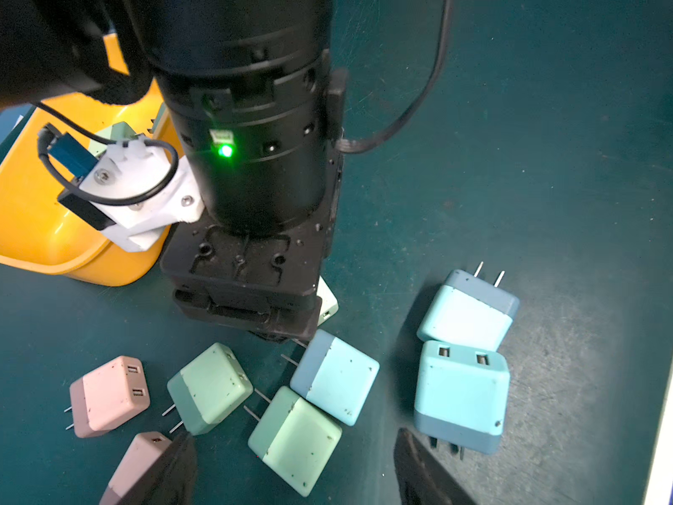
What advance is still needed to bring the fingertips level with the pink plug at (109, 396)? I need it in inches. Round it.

About 3 in, forward only.

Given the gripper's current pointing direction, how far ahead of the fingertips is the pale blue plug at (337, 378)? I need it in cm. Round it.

Roughly 6 cm.

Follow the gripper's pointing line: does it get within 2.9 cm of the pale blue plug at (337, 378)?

No

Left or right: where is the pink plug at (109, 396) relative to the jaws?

Should be left.

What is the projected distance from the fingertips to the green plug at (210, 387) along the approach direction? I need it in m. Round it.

Roughly 0.07 m.

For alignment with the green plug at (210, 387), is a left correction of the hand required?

Yes

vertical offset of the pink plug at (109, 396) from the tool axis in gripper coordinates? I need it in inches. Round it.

Move the gripper 3 in down.

